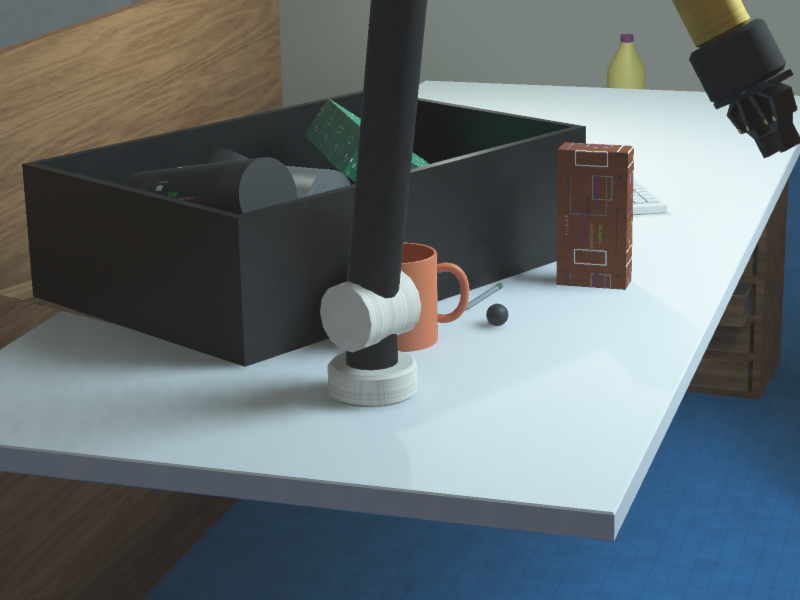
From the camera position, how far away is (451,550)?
3421 mm

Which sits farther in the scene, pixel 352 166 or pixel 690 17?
pixel 352 166

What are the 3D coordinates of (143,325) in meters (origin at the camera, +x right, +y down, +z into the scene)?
(-0.300, 0.030, 2.136)

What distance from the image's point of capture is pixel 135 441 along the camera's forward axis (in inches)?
71.61

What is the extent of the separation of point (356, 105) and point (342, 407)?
818mm

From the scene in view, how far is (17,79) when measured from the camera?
2701 mm

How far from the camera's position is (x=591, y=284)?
2.28 m

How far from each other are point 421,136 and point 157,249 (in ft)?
1.99

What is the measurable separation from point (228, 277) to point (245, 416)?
19.3cm

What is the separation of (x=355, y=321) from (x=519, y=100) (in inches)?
63.15

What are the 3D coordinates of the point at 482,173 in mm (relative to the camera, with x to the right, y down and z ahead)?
(101, -156, 2247)

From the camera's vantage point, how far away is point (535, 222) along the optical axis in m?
2.34

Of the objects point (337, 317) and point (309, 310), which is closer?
point (337, 317)

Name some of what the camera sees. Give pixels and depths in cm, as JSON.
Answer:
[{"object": "pencil", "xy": [484, 296], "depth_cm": 223.7}]

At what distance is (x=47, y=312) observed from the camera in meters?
2.84

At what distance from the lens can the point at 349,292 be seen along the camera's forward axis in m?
1.87

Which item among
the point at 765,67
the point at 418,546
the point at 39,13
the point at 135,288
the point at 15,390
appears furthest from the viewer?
the point at 39,13

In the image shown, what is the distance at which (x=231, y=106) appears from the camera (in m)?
3.48
